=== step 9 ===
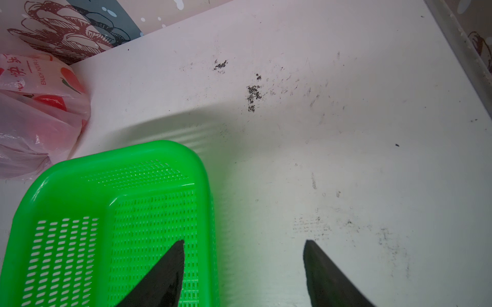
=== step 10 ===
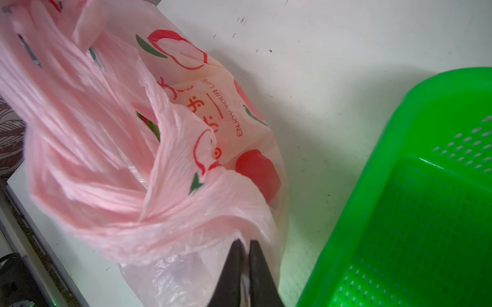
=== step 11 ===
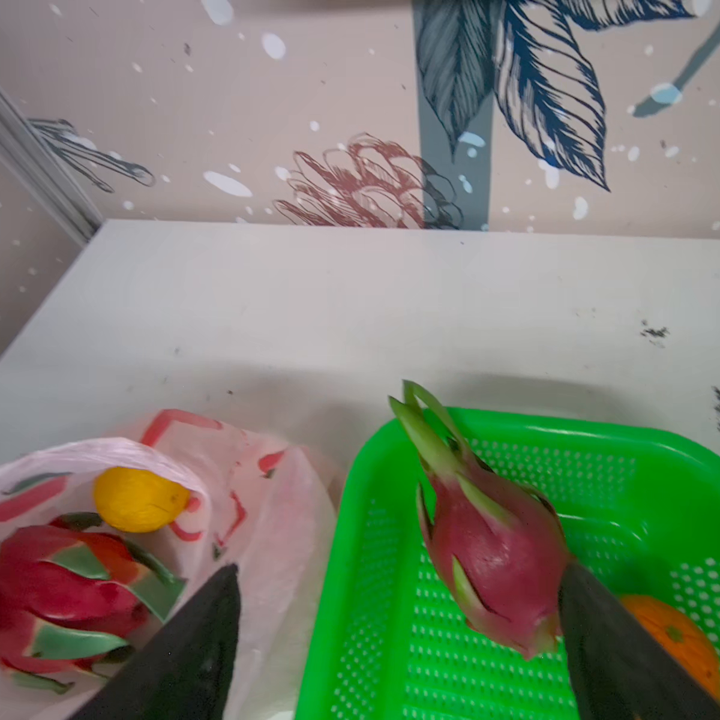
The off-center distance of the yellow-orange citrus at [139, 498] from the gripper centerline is 21.7 centimetres to the left.
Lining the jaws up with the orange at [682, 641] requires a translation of 16.4 centimetres to the right and 15.7 centimetres down.
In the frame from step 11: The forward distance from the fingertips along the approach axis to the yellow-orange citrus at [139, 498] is 18.3 centimetres.
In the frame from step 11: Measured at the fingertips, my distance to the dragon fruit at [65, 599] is 31.7 centimetres.
